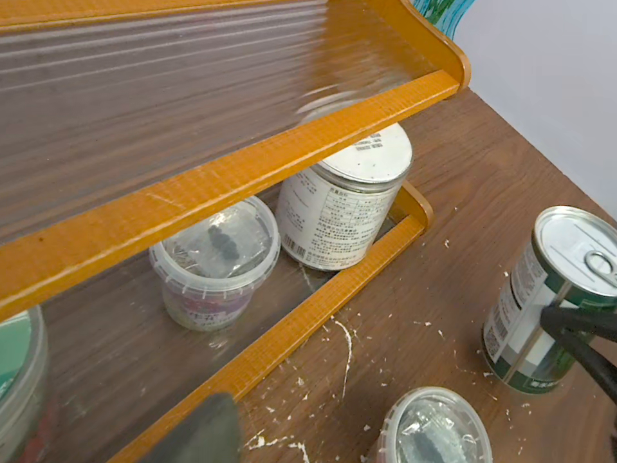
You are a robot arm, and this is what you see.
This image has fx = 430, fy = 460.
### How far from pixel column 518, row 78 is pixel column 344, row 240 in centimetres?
47.9

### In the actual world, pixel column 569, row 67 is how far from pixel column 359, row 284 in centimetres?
47.4

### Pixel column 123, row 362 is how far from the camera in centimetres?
31.0

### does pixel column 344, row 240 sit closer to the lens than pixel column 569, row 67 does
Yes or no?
Yes.

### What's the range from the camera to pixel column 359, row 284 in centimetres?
35.1

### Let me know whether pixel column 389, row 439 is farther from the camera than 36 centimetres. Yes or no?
No.

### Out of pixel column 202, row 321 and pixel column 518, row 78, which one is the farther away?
pixel column 518, row 78

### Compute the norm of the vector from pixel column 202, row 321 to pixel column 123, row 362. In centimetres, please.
4.9

